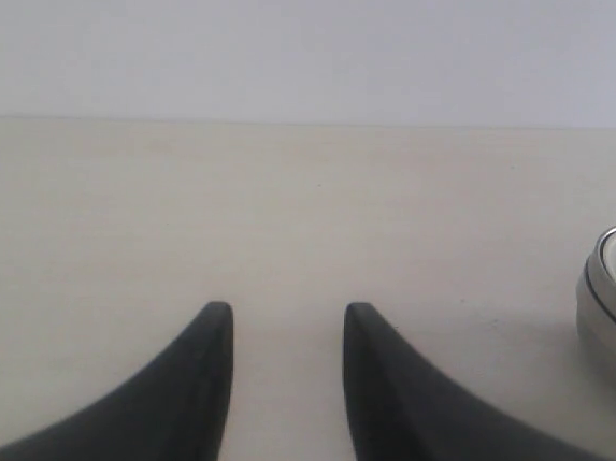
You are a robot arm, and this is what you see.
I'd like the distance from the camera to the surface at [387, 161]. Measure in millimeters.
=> 606
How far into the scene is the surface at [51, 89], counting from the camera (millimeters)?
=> 629
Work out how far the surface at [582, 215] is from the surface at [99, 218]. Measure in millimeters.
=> 460
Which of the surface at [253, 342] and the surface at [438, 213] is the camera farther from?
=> surface at [438, 213]
